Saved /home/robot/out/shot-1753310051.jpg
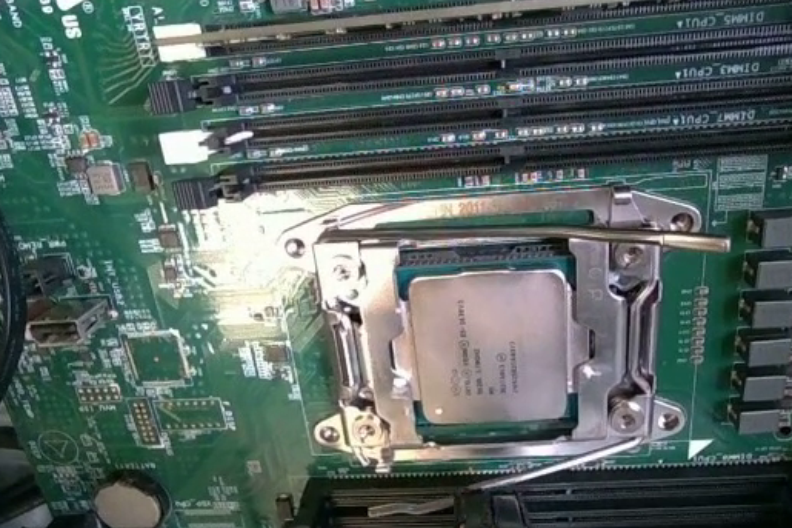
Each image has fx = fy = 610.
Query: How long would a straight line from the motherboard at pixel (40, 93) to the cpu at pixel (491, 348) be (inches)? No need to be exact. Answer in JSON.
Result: {"answer_in": 5}
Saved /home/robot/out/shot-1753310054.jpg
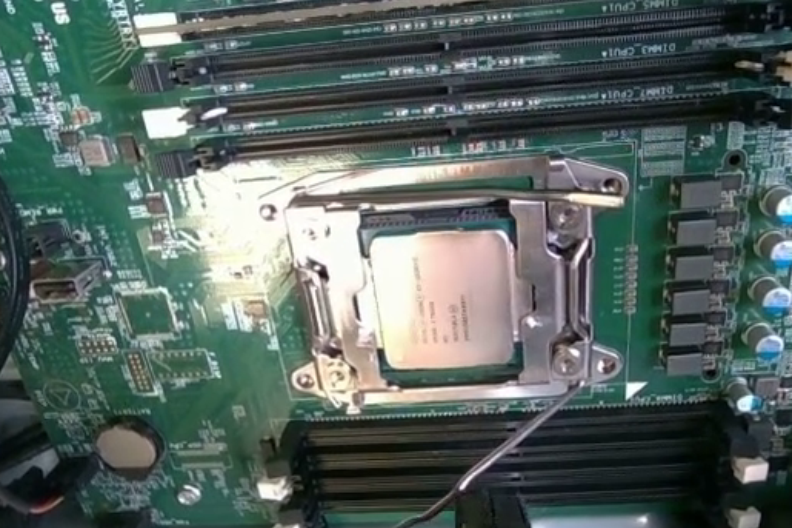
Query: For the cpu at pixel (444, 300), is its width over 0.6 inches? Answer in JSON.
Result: {"answer": true}
